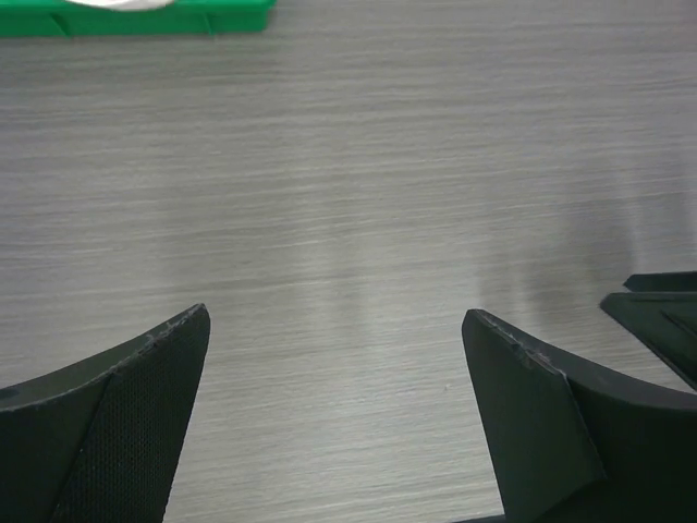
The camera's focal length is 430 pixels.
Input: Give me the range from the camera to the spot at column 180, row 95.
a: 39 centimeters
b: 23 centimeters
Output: a
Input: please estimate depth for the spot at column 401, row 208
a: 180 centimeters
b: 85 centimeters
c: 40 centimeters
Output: c
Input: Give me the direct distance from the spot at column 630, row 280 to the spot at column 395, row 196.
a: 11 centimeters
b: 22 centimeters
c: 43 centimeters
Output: b
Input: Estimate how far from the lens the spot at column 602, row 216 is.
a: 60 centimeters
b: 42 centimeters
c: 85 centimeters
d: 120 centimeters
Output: b
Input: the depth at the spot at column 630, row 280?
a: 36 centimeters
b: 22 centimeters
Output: a
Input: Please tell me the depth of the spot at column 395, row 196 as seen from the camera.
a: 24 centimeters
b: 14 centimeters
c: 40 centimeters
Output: c
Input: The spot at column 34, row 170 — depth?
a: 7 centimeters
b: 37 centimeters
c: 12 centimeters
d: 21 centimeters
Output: b
